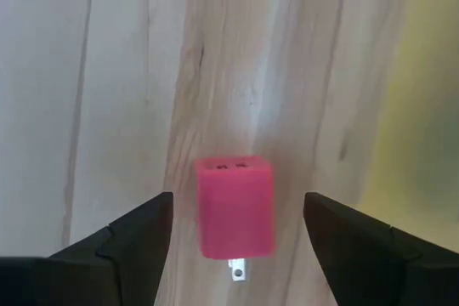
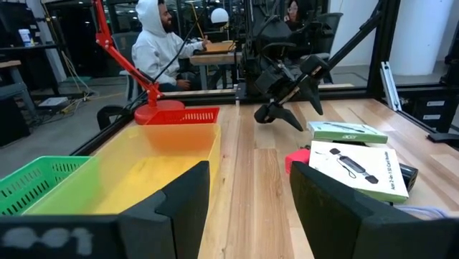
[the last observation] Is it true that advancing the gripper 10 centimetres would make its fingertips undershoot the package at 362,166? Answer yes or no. yes
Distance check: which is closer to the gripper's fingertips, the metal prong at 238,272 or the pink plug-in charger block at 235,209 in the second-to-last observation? the pink plug-in charger block
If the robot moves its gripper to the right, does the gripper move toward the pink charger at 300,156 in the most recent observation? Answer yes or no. yes
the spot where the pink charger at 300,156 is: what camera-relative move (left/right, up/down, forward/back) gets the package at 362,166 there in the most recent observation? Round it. left: 7 centimetres, up: 1 centimetre, forward: 6 centimetres
